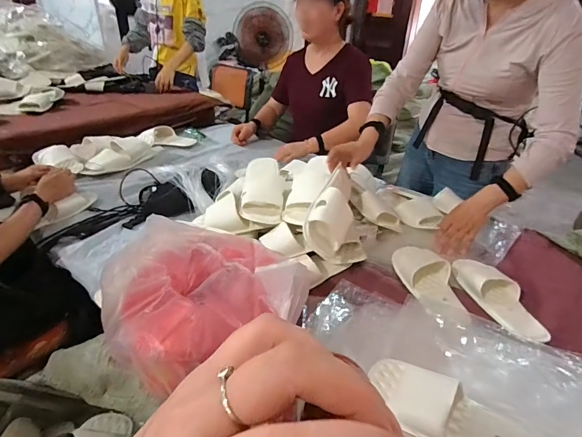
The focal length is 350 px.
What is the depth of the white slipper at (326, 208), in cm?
83.6
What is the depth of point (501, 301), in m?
0.721
